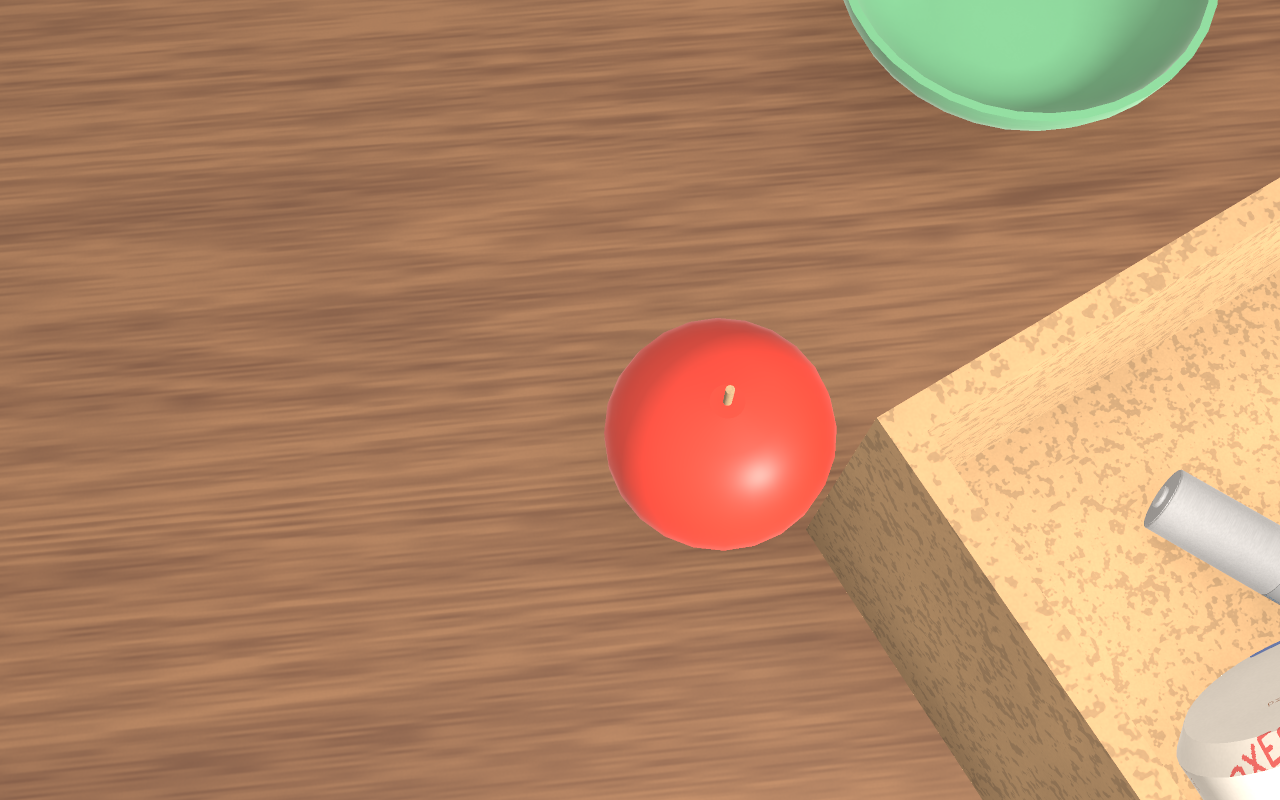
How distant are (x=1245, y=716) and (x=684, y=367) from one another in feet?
0.566

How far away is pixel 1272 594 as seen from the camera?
1.243ft

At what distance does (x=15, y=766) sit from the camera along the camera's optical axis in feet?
1.231

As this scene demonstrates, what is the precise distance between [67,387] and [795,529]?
0.241 metres

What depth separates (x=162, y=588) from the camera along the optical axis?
0.392m

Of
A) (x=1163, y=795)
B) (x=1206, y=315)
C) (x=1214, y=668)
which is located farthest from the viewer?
(x=1206, y=315)

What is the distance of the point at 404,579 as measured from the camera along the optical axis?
1.291 ft

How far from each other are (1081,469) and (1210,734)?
0.099m

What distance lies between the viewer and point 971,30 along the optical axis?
45.2cm

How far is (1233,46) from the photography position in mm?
456

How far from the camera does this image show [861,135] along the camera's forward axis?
44.3cm

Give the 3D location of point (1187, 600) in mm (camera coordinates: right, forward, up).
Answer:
(170, 390, -62)

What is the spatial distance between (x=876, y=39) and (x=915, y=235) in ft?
0.218

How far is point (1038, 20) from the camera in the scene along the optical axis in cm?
45.4

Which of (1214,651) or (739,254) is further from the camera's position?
(739,254)

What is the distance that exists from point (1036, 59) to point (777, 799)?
270mm

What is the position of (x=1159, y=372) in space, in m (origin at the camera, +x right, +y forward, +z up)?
(0.170, 0.414, 0.009)

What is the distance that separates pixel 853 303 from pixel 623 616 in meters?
0.130

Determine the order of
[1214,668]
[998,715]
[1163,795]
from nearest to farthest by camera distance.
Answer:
[1163,795]
[998,715]
[1214,668]

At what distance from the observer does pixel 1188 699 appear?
381mm

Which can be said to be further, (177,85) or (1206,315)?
(177,85)

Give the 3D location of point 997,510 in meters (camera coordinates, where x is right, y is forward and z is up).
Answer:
(0.113, 0.399, -0.035)
